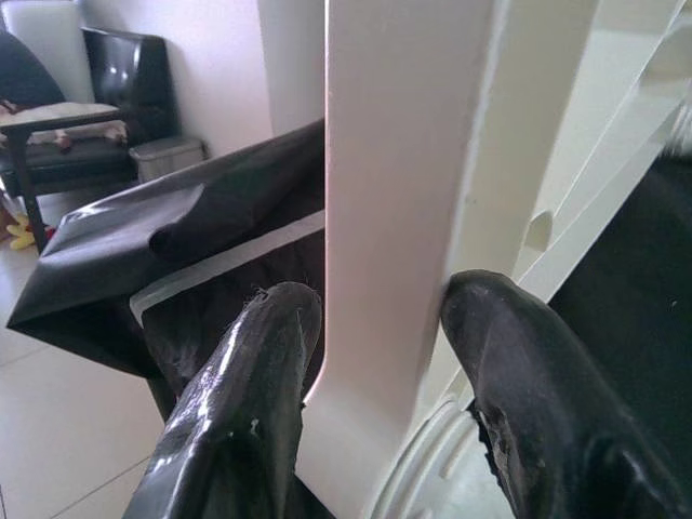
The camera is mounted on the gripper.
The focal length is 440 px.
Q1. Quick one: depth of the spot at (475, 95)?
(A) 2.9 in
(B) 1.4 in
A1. (A) 2.9 in

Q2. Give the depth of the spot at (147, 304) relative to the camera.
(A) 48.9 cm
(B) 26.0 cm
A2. (B) 26.0 cm

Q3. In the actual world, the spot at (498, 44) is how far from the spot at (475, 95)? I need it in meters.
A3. 0.008 m

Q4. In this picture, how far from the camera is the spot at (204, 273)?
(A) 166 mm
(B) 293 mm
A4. (B) 293 mm

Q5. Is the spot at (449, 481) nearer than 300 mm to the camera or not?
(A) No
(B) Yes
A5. (B) Yes

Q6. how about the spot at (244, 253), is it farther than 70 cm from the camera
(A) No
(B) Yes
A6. (A) No

